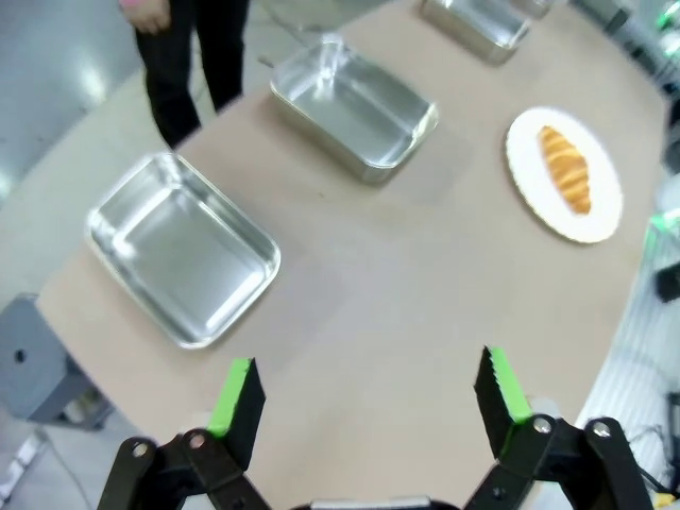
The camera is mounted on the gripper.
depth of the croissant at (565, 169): 0.475 metres
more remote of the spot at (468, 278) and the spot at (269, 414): The spot at (468, 278)
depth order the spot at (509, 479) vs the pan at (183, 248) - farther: The pan at (183, 248)
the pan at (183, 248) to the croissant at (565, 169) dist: 0.511 metres
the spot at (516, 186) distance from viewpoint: 0.486 metres
